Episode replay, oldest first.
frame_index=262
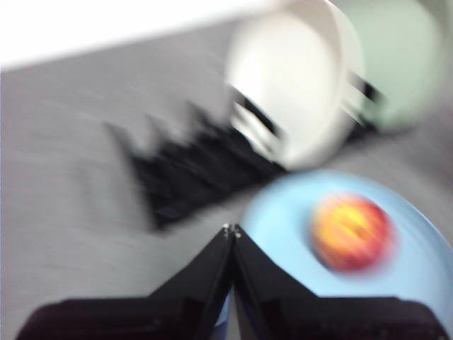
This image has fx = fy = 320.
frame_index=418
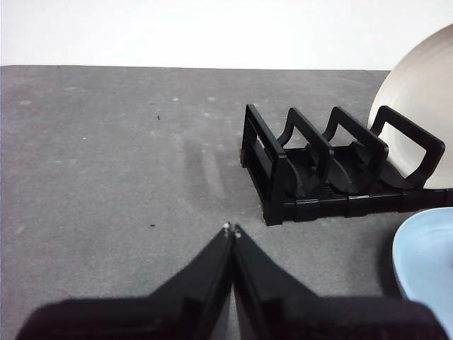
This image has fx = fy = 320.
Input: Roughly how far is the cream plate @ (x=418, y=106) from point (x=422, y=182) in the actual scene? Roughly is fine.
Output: 116 mm
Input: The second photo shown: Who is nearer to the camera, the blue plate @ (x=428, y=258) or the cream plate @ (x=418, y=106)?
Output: the blue plate
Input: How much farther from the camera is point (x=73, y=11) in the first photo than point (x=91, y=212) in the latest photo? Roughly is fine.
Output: 354 mm
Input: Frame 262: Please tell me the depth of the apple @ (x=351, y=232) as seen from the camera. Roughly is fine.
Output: 288 mm
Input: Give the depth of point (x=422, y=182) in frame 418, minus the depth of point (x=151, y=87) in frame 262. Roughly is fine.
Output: -255 mm
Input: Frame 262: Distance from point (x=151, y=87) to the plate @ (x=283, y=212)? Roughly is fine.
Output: 360 mm
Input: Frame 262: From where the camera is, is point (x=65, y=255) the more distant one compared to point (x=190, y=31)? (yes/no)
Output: no
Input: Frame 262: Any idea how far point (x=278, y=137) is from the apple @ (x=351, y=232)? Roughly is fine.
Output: 145 mm
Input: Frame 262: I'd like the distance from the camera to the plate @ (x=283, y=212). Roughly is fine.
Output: 377 mm
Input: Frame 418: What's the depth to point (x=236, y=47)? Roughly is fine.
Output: 737 mm
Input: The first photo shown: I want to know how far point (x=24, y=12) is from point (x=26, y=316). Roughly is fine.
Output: 586 mm
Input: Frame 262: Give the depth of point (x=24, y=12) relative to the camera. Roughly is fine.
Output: 623 mm
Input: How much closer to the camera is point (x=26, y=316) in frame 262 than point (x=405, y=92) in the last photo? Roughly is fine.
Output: 105 mm
